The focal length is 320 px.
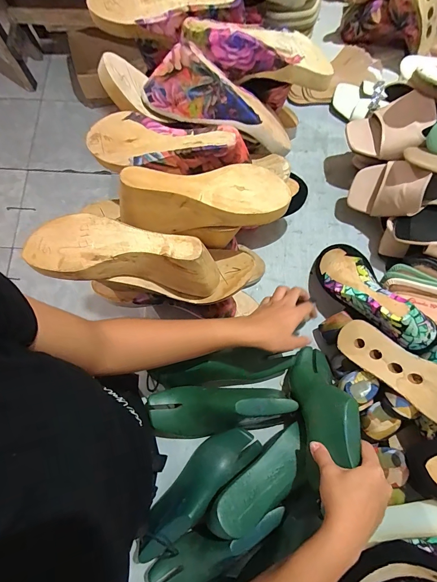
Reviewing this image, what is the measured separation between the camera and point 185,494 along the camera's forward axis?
1.385ft

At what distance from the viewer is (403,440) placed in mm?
475

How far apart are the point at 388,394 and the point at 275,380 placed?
0.595ft

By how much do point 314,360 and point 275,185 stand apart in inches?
11.42

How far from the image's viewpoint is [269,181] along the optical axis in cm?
43.5

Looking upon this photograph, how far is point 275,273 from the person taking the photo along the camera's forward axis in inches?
24.12

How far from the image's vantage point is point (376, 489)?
0.312 metres

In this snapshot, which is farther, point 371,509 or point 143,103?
point 143,103

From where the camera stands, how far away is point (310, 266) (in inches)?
24.33

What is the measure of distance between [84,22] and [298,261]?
1799 mm

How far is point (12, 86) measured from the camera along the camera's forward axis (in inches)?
75.49

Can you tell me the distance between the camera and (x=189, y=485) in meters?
0.433

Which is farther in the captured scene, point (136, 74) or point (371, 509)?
point (136, 74)

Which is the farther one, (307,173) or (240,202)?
(307,173)

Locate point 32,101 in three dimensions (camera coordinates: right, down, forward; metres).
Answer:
(-0.982, -0.983, 1.856)

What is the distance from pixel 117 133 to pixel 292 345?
1.220ft

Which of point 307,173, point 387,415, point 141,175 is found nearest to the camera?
point 141,175

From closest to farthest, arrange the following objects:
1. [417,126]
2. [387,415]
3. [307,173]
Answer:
[387,415] < [417,126] < [307,173]

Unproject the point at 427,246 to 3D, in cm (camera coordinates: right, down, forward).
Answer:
(34.6, -7.0, 52.6)

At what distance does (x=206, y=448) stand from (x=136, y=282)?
28.3cm

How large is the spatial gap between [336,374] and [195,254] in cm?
32.5

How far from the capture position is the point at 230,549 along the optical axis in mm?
381

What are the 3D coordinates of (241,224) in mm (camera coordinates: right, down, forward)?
(31, -82, 424)
